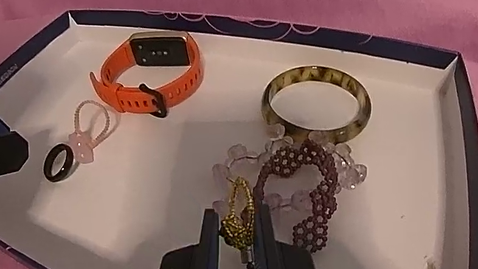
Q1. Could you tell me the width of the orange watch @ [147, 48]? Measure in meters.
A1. 0.068 meters

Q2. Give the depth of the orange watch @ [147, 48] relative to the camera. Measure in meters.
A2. 0.245 meters

